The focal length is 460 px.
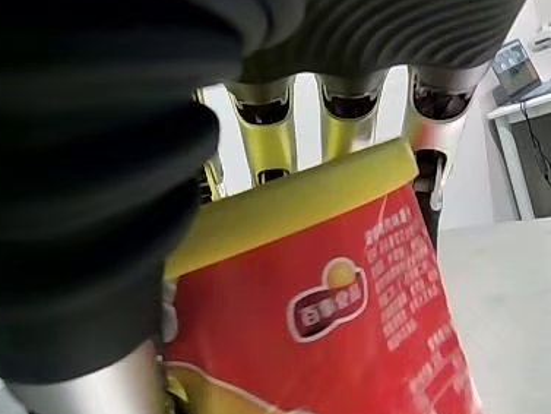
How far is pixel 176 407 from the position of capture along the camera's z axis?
0.088 metres

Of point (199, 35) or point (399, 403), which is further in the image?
point (399, 403)

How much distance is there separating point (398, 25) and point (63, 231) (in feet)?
0.197

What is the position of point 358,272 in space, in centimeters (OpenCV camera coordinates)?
(1.6, 1.2, 8.5)

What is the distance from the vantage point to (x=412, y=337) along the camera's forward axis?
0.092m

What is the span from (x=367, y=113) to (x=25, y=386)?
3.86 inches

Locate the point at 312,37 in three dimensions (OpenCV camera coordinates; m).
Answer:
(0.006, -0.028, 0.081)

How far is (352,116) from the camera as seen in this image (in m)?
0.124

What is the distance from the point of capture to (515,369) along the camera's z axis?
31.7cm

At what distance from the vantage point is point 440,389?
0.095 meters

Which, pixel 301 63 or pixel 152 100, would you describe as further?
pixel 301 63

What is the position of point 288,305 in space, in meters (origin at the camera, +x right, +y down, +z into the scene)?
(0.002, 0.018, 0.082)

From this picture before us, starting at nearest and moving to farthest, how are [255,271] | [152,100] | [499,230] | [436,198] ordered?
[152,100] < [255,271] < [436,198] < [499,230]

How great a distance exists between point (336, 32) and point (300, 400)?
0.064 m

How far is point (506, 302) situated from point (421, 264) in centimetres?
36.9

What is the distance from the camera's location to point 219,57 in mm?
58

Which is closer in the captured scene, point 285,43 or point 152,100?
point 152,100

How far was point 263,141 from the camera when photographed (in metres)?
0.144

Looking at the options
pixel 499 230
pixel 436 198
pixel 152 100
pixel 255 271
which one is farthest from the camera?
pixel 499 230

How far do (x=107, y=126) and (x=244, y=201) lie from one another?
3.7 cm

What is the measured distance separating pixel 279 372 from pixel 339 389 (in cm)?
1.2

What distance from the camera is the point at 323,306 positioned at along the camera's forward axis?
8.2 cm

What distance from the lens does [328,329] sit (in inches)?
3.25
